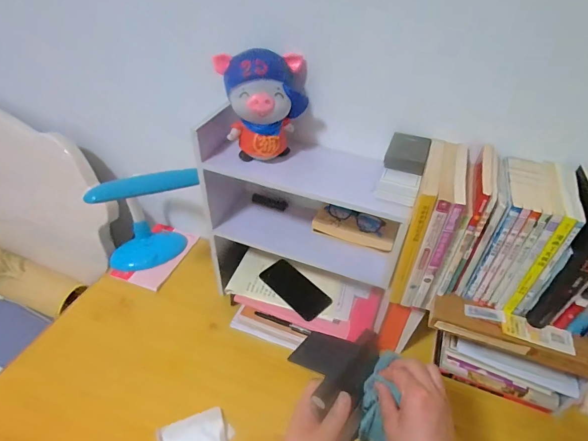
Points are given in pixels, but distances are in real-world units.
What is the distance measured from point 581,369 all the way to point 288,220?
1.784 feet

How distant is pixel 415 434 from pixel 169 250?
0.817m

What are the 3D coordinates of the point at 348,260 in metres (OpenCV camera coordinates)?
(0.109, 0.080, 0.720)

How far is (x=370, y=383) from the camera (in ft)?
1.327

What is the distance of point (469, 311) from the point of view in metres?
0.578

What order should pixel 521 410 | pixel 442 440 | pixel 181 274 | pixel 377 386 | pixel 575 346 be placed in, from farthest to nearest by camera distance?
1. pixel 181 274
2. pixel 521 410
3. pixel 575 346
4. pixel 377 386
5. pixel 442 440

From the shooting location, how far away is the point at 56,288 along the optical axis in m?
1.254

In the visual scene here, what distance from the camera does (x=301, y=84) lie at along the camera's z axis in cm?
63.0

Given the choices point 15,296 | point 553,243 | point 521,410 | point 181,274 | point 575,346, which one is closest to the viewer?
point 553,243

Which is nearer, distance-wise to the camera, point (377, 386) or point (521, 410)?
point (377, 386)

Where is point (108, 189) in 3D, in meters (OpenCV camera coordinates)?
(-0.333, -0.056, 0.662)

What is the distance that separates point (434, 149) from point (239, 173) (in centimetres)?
34.0

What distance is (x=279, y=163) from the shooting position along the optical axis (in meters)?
0.669

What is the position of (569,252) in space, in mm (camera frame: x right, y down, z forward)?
(386, 45, 489)

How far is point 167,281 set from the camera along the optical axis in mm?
904

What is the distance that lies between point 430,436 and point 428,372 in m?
0.071

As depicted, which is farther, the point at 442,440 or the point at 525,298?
the point at 525,298

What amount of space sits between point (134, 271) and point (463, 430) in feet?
2.725

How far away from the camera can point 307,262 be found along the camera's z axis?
2.443 ft

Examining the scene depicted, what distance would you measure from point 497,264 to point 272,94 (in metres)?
0.440

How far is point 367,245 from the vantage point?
709 mm

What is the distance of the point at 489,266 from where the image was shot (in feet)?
1.797
